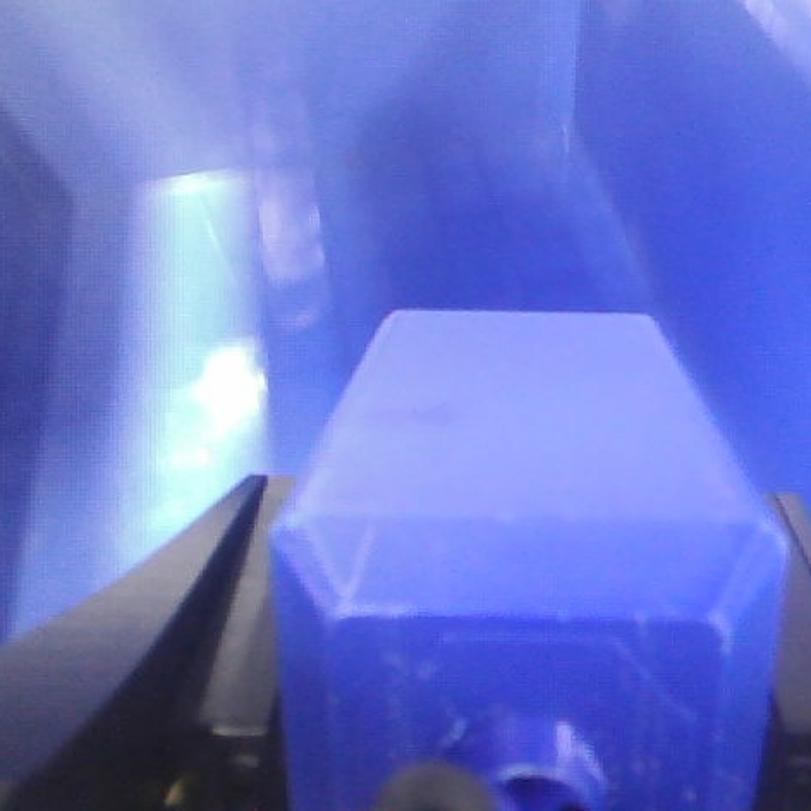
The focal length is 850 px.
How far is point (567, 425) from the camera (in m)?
0.093
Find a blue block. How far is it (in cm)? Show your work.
Pixel: (528, 545)
Opposite edges: (275, 560), (782, 560)
Span in pixels = 782 - 275 = 507 px
Real span ≈ 4.3 cm
Depth = focal length * real span / span in pixels = 850 * 4.3 / 507 = 7.2 cm
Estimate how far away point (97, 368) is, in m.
0.388
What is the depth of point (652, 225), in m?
0.383
